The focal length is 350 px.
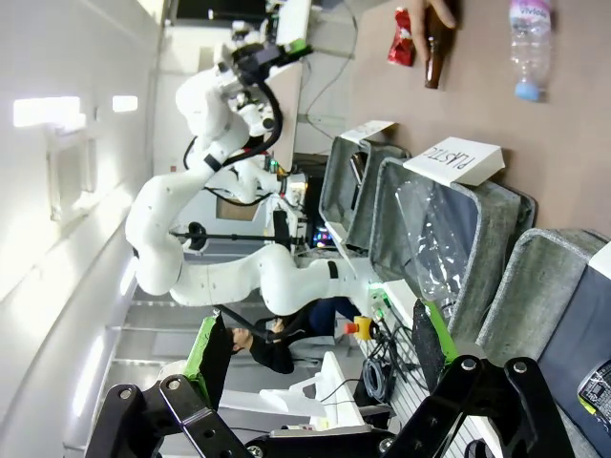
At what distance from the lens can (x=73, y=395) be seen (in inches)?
93.04

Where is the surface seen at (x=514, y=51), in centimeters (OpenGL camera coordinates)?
(26.4, 23.3, -34.1)

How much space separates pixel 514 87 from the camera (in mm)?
397

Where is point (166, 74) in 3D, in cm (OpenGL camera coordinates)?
(-230.0, 265.7, -503.8)

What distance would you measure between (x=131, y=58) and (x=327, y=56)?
309.0 cm

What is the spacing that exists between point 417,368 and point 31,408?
8.360 ft

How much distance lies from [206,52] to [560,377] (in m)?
6.072

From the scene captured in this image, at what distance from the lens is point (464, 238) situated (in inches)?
20.32

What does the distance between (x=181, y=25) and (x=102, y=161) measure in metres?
3.143

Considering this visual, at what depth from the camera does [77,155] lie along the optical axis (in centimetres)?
266.1

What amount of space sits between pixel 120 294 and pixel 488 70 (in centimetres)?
447.8

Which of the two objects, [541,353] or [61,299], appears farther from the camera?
[61,299]

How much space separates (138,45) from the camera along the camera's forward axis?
13.012 feet

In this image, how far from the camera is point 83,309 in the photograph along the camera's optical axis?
2.857m

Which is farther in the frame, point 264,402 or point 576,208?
point 264,402

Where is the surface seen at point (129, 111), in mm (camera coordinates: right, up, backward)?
(-2320, 1636, -3989)

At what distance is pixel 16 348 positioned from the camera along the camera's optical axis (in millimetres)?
1594

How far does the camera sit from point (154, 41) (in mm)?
4596

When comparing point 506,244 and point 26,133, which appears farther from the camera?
point 26,133

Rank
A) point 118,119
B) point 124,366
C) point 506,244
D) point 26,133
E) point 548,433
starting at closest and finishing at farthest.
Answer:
point 548,433
point 506,244
point 26,133
point 124,366
point 118,119

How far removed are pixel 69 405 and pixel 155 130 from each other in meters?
4.408

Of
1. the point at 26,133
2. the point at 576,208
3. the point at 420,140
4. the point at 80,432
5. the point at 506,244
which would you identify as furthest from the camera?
the point at 80,432

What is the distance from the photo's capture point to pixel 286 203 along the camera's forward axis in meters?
2.154
